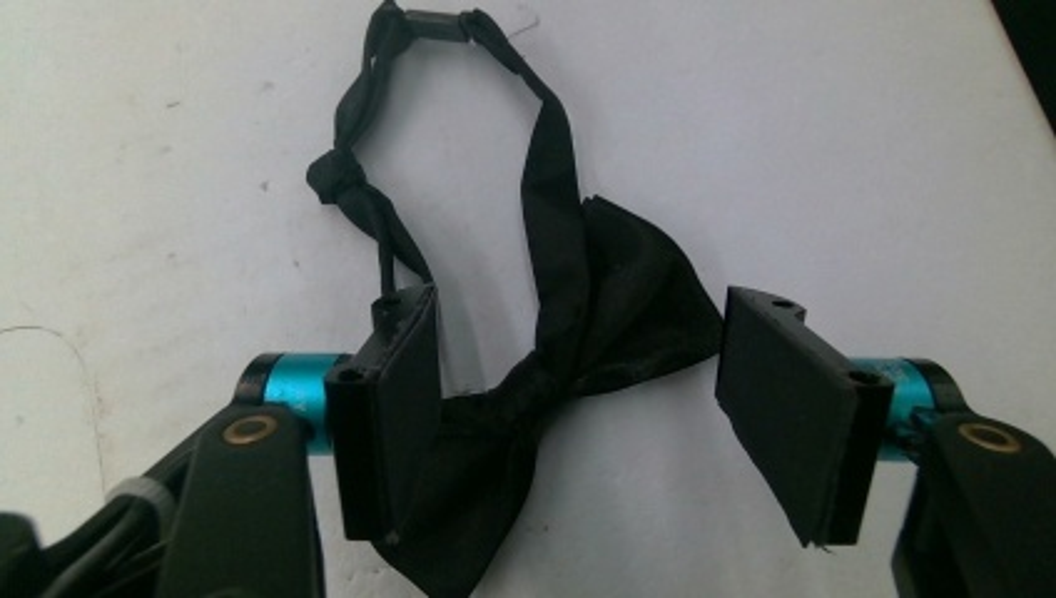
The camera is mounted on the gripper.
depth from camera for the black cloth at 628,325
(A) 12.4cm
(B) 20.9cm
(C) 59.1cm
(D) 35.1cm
A
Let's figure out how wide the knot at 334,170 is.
1.4cm
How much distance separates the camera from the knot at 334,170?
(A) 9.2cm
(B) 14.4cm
B
